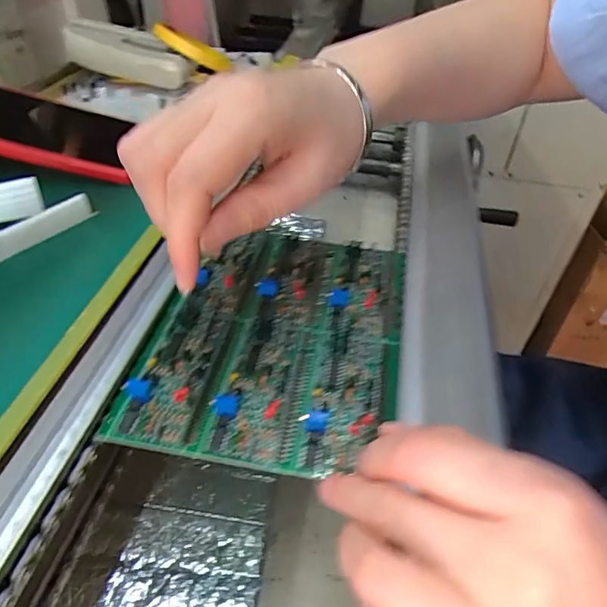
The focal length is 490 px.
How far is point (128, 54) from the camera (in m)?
0.429
